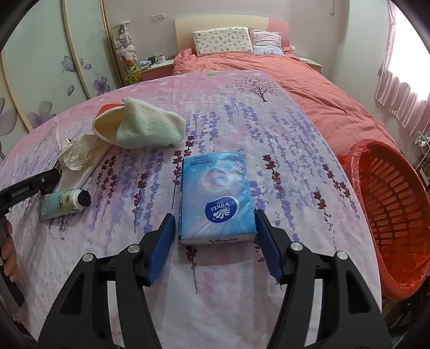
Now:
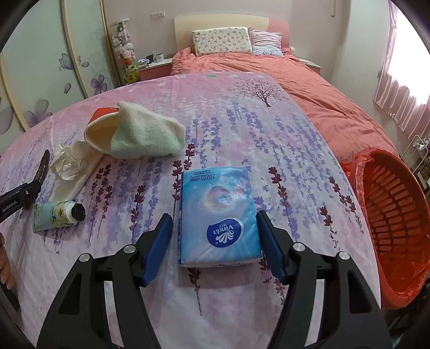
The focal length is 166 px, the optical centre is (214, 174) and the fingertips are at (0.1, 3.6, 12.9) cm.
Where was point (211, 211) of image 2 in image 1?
[209, 190]
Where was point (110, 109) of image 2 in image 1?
[115, 104]
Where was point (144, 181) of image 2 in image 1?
[147, 169]
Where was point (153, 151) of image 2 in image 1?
[155, 141]
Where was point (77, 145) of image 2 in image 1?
[84, 138]
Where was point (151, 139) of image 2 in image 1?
[154, 130]
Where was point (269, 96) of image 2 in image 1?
[265, 92]
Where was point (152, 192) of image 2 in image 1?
[154, 178]
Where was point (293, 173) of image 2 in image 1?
[287, 160]
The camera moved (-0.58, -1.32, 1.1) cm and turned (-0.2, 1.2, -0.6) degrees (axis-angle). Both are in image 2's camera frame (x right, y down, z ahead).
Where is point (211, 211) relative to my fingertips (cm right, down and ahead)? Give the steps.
Same point in image 1: (209, 190)
Lens distortion: small
With the camera's turn undone = (209, 190) rotated by (0.2, -1.2, 0.6) degrees = (205, 189)
Shift in y = 189 - 211 = -22 px
Pixels from centre = 189 - 174 = 15 px
Depth = (focal length * move down - pixels from centre * move ahead) / shift = (166 * (-1.32) - 15 * 1.1) / (-22) = (-219.12 - 16.5) / (-22) = -235.62 / (-22) = 10.7 cm
Right of the camera = (x - centre x) * depth / focal length = (211 - 214) * 10.7 / 166 = -0.2 cm
Down from the camera = (y - centre y) * depth / focal length = (211 - 174) * 10.7 / 166 = 2.4 cm
Offset = (right, down, depth) - fingertips = (-0.2, 2.4, 10.7) - (0.1, 3.6, 12.9) = (-0.3, -1.2, -2.2) cm
Is that point where the fingertips would close? maybe
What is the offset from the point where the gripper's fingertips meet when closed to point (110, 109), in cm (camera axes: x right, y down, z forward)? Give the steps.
Same point in image 1: (115, 104)
Lens distortion: too large to triangulate
Depth by eye ~ 14.2 cm
Right of the camera ~ -11.2 cm
Down from the camera ~ -7.1 cm
Offset = (right, down, depth) - fingertips = (-11.2, -7.1, 14.2) - (0.1, 3.6, 12.9) = (-11.3, -10.7, 1.3) cm
Is that point where the fingertips would close? no
